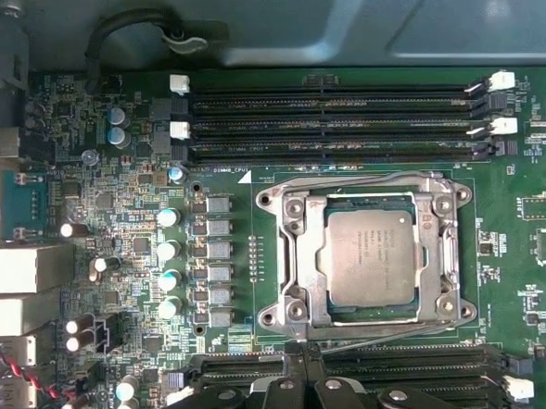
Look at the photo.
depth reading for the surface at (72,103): 7 inches.
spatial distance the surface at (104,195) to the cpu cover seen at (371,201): 5 inches.
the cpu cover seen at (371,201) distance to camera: 7 inches.
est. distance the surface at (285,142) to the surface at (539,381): 7 inches.
